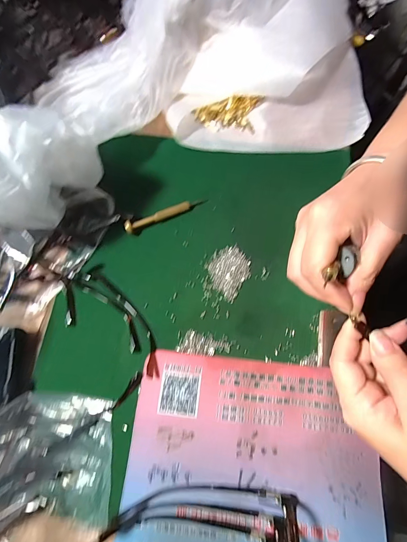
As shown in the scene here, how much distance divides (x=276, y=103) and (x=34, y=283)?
1.165ft

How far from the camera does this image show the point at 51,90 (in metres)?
0.370

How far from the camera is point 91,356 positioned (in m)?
0.294

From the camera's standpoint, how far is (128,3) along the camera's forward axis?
0.368m

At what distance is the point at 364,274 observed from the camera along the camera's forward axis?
0.181 meters

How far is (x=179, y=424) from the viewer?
0.257 m

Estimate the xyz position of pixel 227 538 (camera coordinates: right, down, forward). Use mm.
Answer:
(21, 235, 223)

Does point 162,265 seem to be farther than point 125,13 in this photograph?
No

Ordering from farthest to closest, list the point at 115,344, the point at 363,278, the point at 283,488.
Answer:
the point at 115,344
the point at 283,488
the point at 363,278

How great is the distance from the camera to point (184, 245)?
1.060 feet

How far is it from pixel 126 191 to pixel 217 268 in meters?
0.142

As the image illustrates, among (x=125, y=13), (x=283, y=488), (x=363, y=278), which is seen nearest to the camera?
(x=363, y=278)

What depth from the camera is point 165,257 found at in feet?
1.059

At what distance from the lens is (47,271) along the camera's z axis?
12.64 inches

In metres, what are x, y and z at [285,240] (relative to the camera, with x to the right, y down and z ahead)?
(0.092, -0.032, 0.310)

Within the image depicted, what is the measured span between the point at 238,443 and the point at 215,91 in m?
0.404

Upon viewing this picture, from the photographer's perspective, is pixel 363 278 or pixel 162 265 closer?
pixel 363 278

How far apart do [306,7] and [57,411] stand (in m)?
0.536

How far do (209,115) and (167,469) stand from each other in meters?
0.400

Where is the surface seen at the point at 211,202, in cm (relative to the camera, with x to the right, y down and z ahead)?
(1.1, -7.7, 33.7)

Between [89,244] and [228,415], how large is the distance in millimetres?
237

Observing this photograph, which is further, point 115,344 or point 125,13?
point 125,13

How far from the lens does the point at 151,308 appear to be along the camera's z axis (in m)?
0.304
